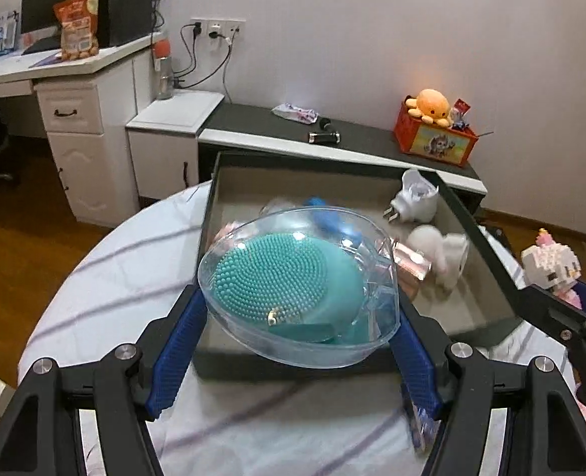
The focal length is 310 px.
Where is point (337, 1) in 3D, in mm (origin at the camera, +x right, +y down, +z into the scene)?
(182, -930, 950)

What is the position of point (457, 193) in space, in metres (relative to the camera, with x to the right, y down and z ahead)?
(0.675, -0.169, 1.131)

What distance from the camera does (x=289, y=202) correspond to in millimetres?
360

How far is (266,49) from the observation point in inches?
43.98

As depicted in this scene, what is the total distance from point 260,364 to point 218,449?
0.076 m

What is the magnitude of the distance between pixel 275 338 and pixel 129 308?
202 mm

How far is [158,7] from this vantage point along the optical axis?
3.176 ft

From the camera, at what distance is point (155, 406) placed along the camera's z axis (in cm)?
6.2

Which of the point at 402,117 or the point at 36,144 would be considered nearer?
the point at 402,117

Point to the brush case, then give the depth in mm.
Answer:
(298, 285), 95 mm

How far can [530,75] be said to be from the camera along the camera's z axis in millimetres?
1028

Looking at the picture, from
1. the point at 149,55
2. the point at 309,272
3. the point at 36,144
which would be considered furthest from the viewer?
the point at 36,144

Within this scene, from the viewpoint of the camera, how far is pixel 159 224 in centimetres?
30.8

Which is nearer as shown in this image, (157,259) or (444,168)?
(157,259)

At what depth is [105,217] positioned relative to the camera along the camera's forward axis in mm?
1144

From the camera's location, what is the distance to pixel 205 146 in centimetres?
105.4

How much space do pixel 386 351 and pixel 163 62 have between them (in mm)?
1312

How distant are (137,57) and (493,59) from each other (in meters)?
1.541
